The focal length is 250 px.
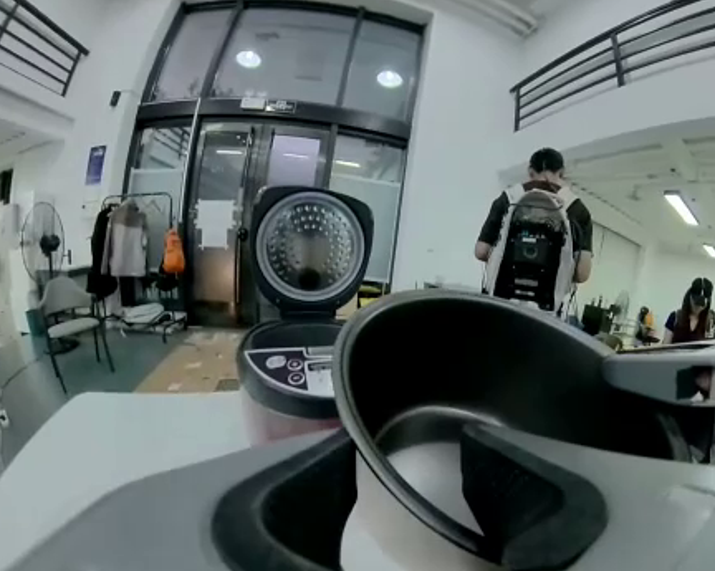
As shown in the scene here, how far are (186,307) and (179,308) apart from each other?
0.09m

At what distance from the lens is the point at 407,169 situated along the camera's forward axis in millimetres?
2806

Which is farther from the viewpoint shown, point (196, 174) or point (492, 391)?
point (196, 174)

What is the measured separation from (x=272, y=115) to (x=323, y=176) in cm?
94.2

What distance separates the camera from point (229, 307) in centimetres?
297.9

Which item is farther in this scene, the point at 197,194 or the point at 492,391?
the point at 197,194

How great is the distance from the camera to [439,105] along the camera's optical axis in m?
2.57

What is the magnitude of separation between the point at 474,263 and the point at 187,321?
12.029 ft

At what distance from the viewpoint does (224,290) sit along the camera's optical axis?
9.647 feet

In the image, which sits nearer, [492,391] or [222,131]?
[492,391]

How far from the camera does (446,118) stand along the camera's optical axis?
260.4cm

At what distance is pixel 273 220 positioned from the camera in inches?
19.83

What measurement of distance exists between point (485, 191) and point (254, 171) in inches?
109.32

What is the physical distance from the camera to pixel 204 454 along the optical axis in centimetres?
34.7

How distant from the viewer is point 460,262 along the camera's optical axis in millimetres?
2916

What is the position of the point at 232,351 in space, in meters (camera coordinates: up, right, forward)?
(-0.626, -1.244, 2.352)

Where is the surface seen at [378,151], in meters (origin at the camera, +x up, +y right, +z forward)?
(1.644, 0.209, 2.894)

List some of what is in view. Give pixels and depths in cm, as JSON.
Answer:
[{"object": "pot", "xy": [507, 368], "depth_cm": 15.6}]
